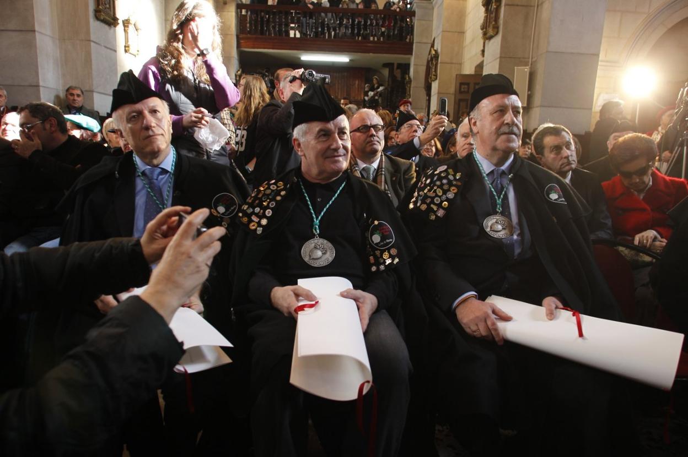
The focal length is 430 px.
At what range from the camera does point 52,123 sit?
3383 millimetres

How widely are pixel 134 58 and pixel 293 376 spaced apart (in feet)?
31.9

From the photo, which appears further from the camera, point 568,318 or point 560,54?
point 560,54

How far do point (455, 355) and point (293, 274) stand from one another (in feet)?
2.80

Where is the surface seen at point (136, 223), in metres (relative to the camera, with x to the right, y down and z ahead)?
(-1.11, -0.03, 2.32)

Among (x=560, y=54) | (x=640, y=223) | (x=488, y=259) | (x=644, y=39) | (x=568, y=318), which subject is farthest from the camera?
(x=644, y=39)

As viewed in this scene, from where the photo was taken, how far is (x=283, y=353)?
177 cm

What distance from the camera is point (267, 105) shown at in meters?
3.51

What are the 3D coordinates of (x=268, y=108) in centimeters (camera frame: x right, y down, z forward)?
(-60, -96, 347)

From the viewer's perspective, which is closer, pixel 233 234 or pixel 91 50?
pixel 233 234

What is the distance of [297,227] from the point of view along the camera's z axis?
222 centimetres

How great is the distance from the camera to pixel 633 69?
9133mm

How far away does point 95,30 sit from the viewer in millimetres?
7188

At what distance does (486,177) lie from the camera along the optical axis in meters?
2.38

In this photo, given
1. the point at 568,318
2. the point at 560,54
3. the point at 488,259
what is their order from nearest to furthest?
1. the point at 568,318
2. the point at 488,259
3. the point at 560,54

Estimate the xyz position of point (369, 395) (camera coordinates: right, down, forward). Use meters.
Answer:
(0.10, 0.66, 1.72)

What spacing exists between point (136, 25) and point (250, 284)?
9168 mm

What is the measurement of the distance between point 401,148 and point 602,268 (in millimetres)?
2254

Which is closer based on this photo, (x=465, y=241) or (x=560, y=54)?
(x=465, y=241)

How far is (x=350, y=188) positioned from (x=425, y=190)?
16.6 inches

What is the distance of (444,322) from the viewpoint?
2074 mm

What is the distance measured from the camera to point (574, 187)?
130 inches

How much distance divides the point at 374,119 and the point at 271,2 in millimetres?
14585
